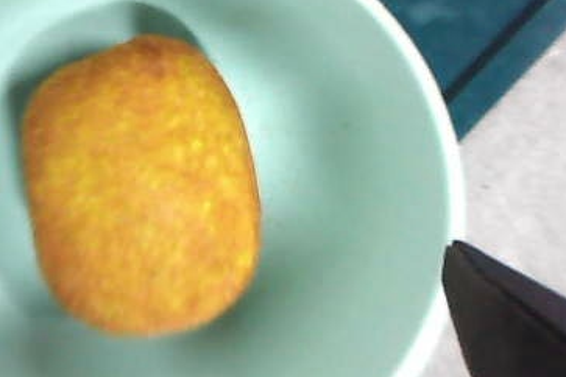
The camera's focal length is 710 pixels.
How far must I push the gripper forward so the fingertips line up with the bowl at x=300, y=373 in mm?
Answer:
30 mm
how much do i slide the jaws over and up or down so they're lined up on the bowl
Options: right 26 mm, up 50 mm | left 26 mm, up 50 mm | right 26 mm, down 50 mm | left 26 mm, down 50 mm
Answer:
right 26 mm, down 50 mm
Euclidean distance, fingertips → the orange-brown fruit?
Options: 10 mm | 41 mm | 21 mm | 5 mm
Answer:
41 mm
